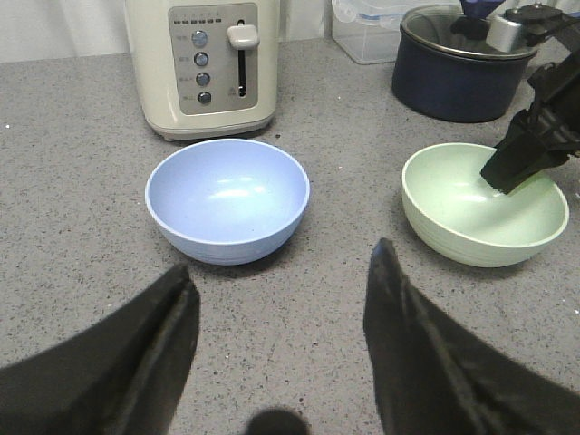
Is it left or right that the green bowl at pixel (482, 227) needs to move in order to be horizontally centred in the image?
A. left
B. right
A
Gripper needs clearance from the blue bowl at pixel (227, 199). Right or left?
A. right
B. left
A
